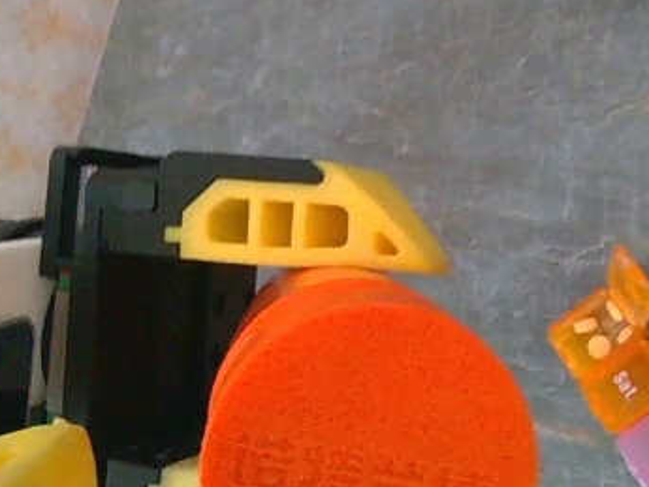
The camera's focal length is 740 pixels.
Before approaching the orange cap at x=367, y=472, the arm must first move 0.3 centimeters to the left and 1.1 centimeters down.
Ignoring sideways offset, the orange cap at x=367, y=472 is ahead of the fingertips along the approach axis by 0.8 centimeters.
